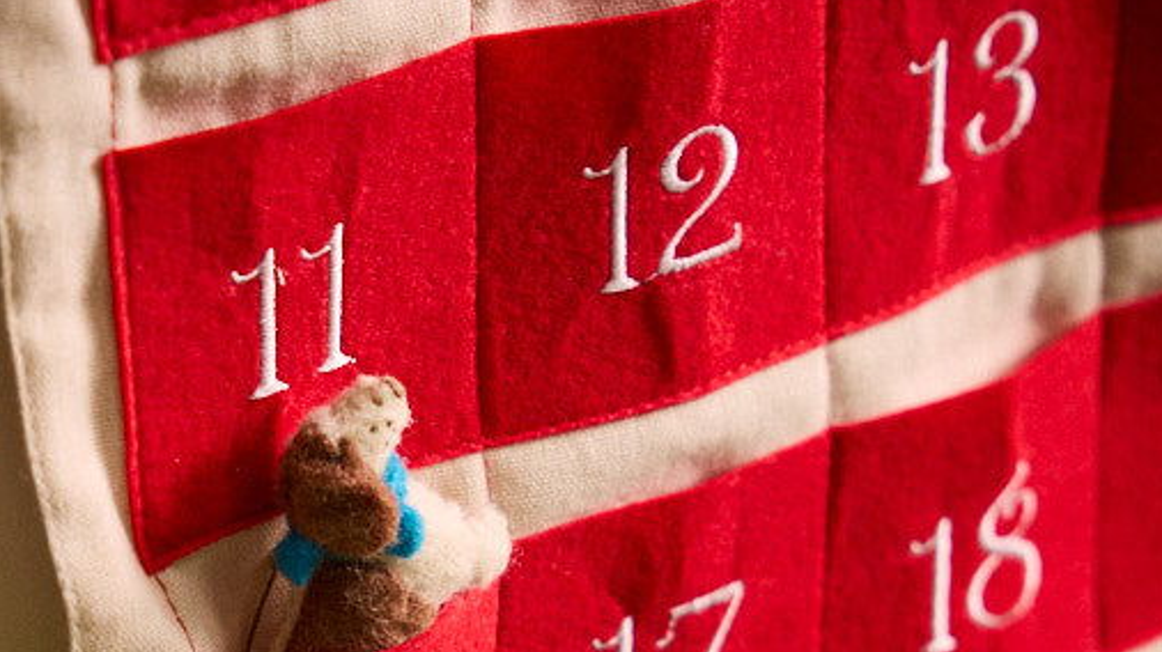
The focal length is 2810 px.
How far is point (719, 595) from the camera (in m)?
0.625
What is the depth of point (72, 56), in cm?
50.9
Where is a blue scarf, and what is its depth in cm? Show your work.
Pixel: (315, 554)
Edges: (279, 568), (409, 506)
Size in the image = √((409 − 279)² + (568 − 506)²) = 144 px
Real size ≈ 2.8 cm
Depth = focal length × real size ÷ size in the image = 2810 × 2.8 ÷ 144 = 54.6 cm
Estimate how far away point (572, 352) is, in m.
0.582
